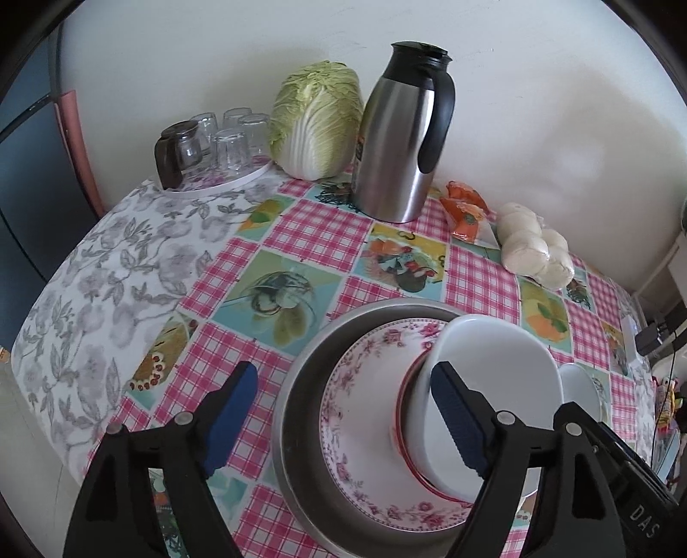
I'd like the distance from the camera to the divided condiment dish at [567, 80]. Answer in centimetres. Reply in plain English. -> I don't see any divided condiment dish in this image.
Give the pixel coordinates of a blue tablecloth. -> I can't find the blue tablecloth in this picture.
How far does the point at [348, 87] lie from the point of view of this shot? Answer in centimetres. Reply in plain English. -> The depth of the point at [348, 87] is 28.8 centimeters.
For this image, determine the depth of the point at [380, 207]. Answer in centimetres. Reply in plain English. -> In this image, the depth of the point at [380, 207] is roughly 37.9 centimeters.
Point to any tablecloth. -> [308, 231]
